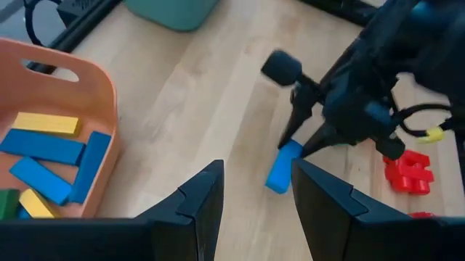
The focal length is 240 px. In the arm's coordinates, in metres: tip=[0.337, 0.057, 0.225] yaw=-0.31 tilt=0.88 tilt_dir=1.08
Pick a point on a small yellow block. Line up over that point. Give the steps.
Small yellow block: at (34, 203)
Spot straight below the gripper: (204, 231)
Gap right in the image ≈ -0.191 m
Gap up in the image ≈ 0.021 m
Image right, in the arm's axes = (cos(yaw), sin(yaw)) = (cos(-0.31), sin(-0.31)) = (0.952, -0.305)
Image up, in the arm's axes = (-sin(yaw), cos(yaw)) = (0.305, 0.952)
Move = gap right * image right + gap up * image up = -0.191 * (0.952, -0.305) + 0.021 * (0.305, 0.952) = (-0.175, 0.078) m
Target = tip + move = (0.337, 0.057) + (-0.175, 0.078) = (0.162, 0.135) m
Length of the move = sqrt((-0.175)^2 + 0.078^2) = 0.192 m
Lined up before moving (within 0.02 m)? 0.192 >= 0.02, so no
